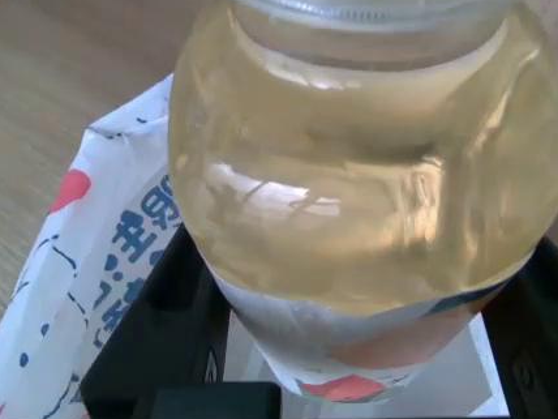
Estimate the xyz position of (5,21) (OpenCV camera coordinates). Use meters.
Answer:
(-0.261, -0.180, 0.418)

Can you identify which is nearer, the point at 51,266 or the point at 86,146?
the point at 51,266

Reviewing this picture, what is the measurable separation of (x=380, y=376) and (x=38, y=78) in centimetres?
39.7

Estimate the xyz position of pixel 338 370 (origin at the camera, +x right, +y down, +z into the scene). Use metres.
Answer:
(0.013, 0.035, 0.094)

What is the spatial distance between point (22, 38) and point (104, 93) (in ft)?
0.366

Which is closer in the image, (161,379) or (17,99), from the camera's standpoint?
(161,379)

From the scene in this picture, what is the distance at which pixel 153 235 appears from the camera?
9.72 inches

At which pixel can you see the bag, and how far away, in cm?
(89, 266), 19.5 cm

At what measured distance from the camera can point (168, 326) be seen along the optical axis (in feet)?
0.267

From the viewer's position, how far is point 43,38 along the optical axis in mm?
408

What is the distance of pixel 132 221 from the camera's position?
0.240 meters

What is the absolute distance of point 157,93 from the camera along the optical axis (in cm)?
22.5

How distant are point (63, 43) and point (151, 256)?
275 millimetres

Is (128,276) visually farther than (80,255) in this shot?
Yes

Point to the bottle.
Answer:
[376, 174]

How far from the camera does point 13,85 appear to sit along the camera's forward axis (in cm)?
37.5

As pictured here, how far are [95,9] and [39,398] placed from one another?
0.396 meters

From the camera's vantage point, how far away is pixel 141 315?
3.32 inches

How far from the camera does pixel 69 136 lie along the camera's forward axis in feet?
1.143
